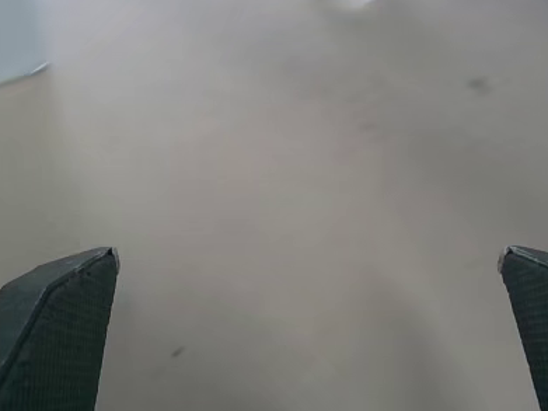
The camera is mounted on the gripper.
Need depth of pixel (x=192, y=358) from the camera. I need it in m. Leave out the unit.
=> 0.128
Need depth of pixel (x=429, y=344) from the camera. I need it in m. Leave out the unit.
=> 0.136
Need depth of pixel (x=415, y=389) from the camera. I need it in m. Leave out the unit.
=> 0.126
